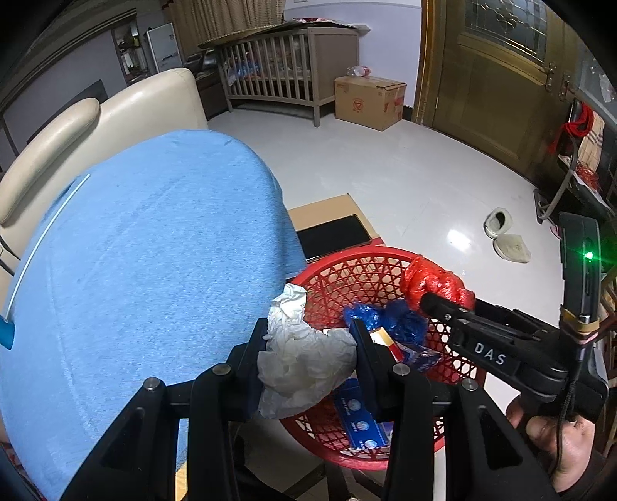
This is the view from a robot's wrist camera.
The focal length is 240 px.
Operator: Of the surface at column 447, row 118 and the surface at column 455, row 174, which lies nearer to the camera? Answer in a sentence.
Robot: For the surface at column 447, row 118 versus the surface at column 455, row 174, closer to the camera is the surface at column 455, row 174.
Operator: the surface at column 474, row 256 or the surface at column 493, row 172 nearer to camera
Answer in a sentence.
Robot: For the surface at column 474, row 256 versus the surface at column 493, row 172, closer to the camera is the surface at column 474, row 256.
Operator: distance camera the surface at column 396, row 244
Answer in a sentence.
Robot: The surface at column 396, row 244 has a depth from the camera of 0.960 metres.
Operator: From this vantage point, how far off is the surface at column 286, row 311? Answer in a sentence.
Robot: Seen from the camera, the surface at column 286, row 311 lies at a depth of 0.103 metres.
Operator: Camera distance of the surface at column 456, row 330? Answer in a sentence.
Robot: The surface at column 456, row 330 has a depth from the camera of 0.118 metres.
